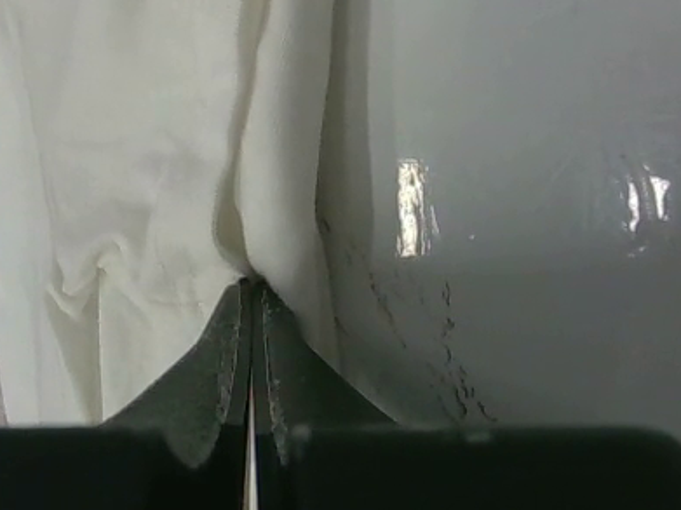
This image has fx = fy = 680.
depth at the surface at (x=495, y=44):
10.3 centimeters.
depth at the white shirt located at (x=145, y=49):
16.2 centimeters.
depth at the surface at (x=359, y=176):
12.9 centimeters.
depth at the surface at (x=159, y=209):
16.4 centimeters.
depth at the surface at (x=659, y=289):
9.5 centimeters.
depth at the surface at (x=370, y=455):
3.4 centimeters.
